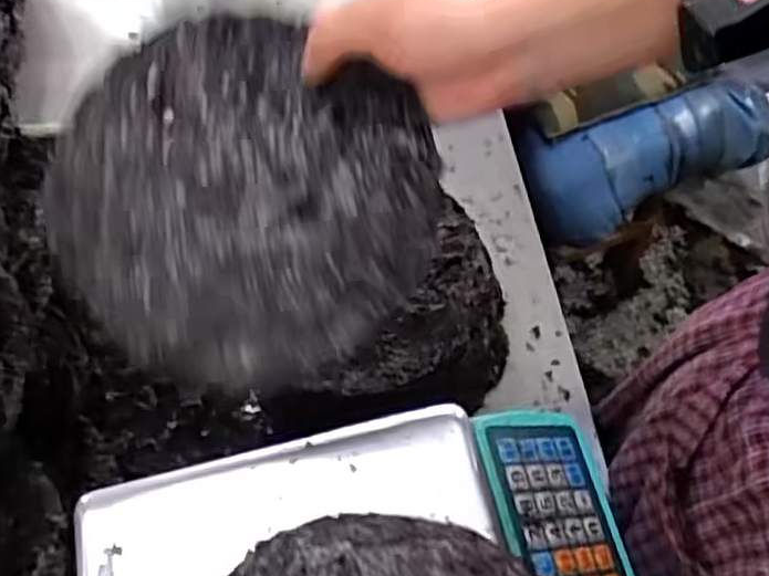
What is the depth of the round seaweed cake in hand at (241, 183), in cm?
41.7
